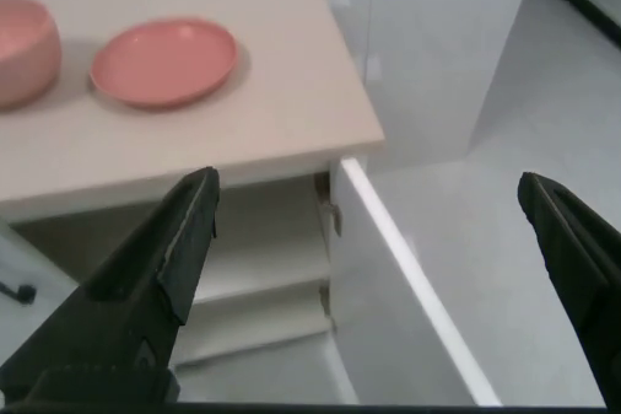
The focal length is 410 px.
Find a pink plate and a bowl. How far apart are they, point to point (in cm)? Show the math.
Pink plate: at (165, 63), depth ~ 50.1 cm
Bowl: at (4, 28), depth ~ 47.2 cm
Offset in the image plane ~ 17.6 cm
Depth offset = 50.1 - 47.2 = 2.9 cm
Distance = sqrt(offset in the image plane**2 + depth offset**2) = sqrt(17.6**2 + 2.9**2) = 17.8 cm
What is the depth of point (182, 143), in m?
0.424
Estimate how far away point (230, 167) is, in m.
0.419
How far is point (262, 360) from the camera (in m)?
1.021
